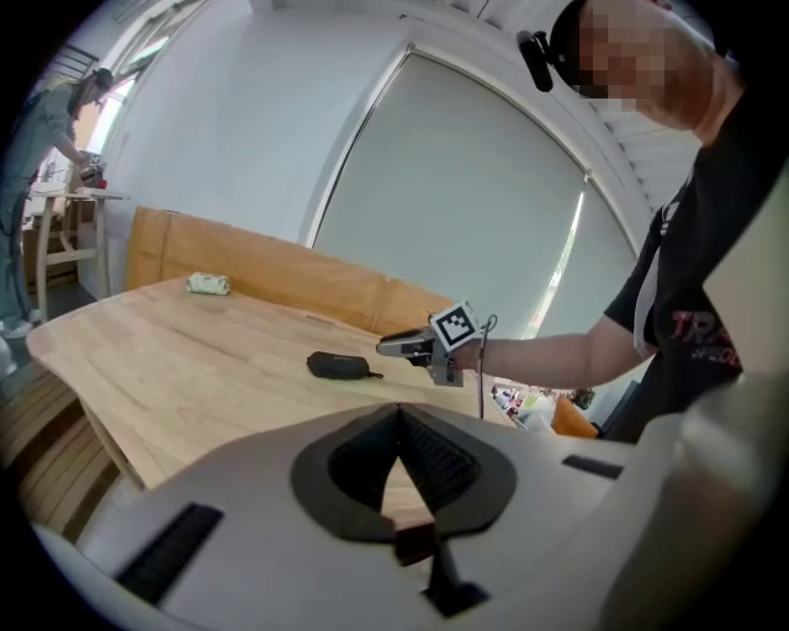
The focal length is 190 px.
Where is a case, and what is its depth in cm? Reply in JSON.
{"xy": [335, 364], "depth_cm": 43.3}
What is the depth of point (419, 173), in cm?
87.3
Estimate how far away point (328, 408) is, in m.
0.35
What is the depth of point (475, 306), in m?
1.17
